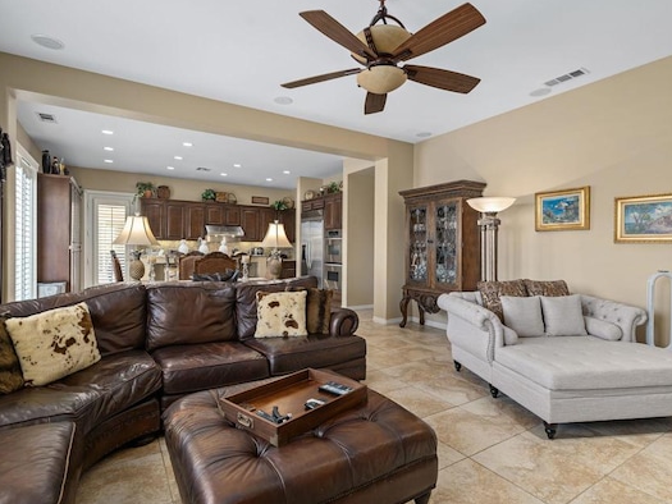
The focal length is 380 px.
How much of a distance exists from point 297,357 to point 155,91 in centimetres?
304

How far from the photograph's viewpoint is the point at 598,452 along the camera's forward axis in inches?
87.5

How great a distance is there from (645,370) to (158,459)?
3.06m

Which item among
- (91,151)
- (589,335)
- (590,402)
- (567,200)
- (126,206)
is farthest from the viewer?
(126,206)

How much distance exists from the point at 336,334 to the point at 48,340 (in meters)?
1.98

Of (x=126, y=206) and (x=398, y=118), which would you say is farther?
(x=126, y=206)

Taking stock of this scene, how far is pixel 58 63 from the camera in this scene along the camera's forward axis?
3.39 meters

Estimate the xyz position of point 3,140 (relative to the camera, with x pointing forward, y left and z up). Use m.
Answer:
(2.92, 2.52, 0.85)

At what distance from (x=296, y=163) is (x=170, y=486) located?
5.96 m

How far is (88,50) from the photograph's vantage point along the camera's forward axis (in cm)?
315

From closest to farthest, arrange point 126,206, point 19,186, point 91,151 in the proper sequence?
point 19,186 → point 91,151 → point 126,206

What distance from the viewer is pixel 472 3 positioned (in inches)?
96.5

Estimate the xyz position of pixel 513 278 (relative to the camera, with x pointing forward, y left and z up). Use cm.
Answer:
(457, -220, -32)

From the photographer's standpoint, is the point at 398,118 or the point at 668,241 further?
the point at 398,118

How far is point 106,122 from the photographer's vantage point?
4.96 meters

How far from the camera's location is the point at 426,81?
2552 mm

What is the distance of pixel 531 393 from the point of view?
250cm

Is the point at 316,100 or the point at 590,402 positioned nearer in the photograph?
the point at 590,402

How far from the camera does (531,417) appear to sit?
105 inches

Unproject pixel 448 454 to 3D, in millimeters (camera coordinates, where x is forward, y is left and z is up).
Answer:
(2215, -667, -1195)

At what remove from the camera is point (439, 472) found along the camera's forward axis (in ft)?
6.75

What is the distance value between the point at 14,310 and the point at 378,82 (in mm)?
2703

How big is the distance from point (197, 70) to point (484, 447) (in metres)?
3.80
